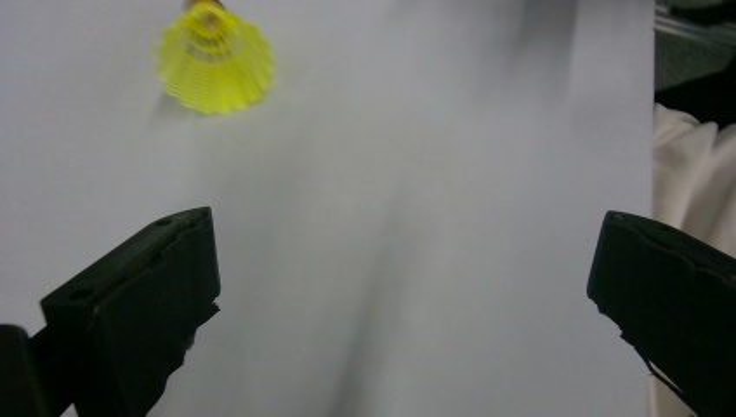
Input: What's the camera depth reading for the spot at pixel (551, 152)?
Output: Its depth is about 241 millimetres.
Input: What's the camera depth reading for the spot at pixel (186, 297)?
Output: Its depth is about 78 millimetres.
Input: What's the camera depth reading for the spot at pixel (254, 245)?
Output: Its depth is about 211 millimetres.
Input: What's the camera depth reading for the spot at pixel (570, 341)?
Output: Its depth is about 204 millimetres.
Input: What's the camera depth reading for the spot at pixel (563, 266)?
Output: Its depth is about 217 millimetres.
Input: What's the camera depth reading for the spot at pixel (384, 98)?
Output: Its depth is about 248 millimetres.
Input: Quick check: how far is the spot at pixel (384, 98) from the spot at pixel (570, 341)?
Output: About 182 millimetres apart.
